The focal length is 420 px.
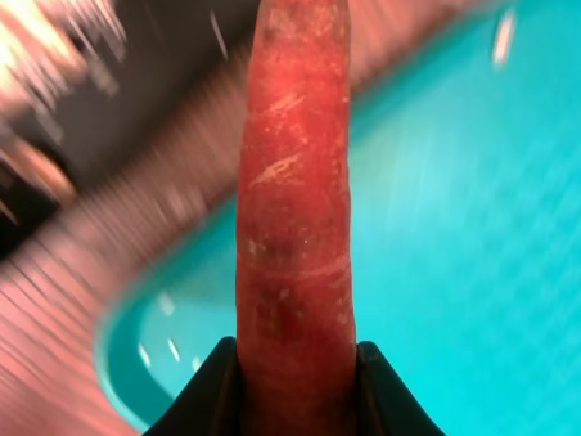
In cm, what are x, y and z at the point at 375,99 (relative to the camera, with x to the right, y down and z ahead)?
(3.7, -5.1, 18.0)

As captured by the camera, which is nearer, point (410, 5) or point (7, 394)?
point (410, 5)

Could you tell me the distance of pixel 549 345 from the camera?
0.741ft

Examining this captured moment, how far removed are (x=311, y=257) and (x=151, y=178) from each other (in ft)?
0.395

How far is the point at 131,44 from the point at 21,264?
0.349ft

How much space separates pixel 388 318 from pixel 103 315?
0.137 meters

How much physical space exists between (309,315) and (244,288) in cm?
1.4

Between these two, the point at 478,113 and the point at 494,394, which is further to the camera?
the point at 494,394

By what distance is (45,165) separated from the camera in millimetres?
168

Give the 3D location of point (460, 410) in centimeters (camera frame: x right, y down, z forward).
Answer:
(9.5, 10.8, 23.1)

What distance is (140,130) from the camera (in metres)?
0.171

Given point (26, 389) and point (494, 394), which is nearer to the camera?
point (26, 389)

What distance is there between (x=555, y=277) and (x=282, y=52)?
0.200m

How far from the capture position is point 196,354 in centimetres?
20.2

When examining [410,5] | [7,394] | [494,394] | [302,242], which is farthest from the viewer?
[494,394]

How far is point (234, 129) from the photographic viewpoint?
0.584 ft

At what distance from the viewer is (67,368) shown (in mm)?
200

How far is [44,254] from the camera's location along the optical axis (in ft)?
0.602

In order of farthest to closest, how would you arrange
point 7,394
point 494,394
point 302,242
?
point 494,394 > point 7,394 > point 302,242

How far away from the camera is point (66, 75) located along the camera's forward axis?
0.527 ft

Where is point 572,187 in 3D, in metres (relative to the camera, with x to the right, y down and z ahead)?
(0.138, -0.015, 0.200)

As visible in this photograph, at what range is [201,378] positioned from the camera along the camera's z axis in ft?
0.240

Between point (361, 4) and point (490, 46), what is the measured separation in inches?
2.34
